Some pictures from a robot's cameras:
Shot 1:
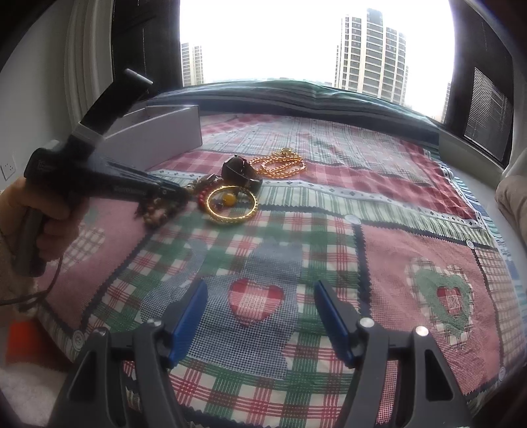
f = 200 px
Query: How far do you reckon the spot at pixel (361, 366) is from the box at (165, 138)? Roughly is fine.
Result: They're about 49 centimetres apart.
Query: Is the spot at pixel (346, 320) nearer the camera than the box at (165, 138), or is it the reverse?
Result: Should be the spot at pixel (346, 320).
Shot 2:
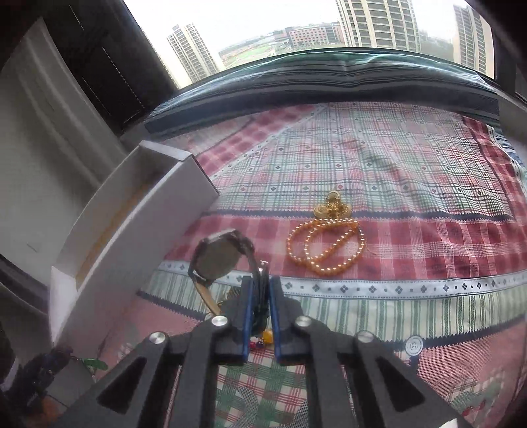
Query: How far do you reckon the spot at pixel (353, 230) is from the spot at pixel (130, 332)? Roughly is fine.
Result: My estimate is 42 centimetres.
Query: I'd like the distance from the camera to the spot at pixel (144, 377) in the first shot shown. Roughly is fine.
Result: I'd estimate 4 centimetres.
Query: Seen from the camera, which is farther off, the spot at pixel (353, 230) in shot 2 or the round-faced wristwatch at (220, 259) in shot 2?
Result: Probably the spot at pixel (353, 230) in shot 2.
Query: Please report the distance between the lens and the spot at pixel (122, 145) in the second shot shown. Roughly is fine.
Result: 79 centimetres or so.
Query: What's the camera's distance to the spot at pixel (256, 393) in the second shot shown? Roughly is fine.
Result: Maybe 19 centimetres.
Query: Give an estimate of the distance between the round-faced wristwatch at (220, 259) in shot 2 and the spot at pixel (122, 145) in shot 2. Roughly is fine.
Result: Roughly 101 centimetres.
